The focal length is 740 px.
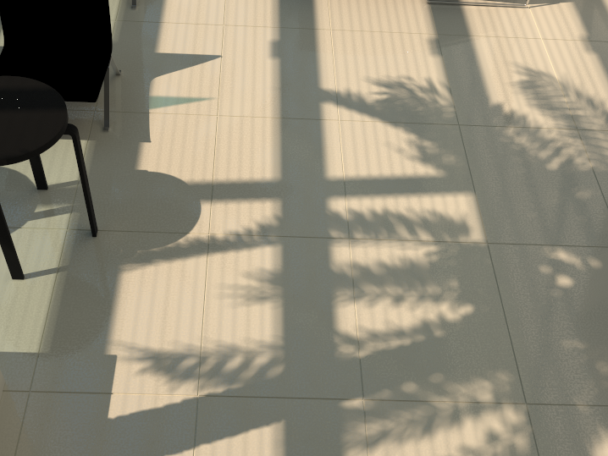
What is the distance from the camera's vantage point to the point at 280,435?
3.41m

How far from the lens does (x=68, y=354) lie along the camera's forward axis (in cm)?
365

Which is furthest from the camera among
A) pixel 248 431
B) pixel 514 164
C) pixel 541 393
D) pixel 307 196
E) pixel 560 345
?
pixel 514 164

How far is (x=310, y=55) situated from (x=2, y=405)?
350cm

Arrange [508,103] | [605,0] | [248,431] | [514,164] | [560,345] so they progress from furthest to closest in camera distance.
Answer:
[605,0] → [508,103] → [514,164] → [560,345] → [248,431]

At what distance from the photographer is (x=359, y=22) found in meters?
6.17

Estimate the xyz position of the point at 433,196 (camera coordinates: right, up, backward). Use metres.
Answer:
(0.80, 0.18, -4.75)

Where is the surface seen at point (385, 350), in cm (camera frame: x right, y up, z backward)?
(43, -64, -383)

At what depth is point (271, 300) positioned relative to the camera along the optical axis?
4.02 meters

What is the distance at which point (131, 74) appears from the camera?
17.9 feet

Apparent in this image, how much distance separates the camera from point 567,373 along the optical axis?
3.82 m

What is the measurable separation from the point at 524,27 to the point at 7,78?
409 centimetres

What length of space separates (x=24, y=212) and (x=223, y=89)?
1.72m

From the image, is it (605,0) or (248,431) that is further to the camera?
(605,0)

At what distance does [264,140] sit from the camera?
5021 mm

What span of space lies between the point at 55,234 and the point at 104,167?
2.08ft

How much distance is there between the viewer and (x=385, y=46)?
595 centimetres

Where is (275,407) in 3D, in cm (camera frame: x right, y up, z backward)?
(-14, -87, -352)

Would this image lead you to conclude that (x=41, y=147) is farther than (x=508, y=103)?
No

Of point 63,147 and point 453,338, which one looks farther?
point 63,147

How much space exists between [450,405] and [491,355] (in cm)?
41

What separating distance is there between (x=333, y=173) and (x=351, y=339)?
133 centimetres

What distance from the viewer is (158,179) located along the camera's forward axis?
4.67 metres
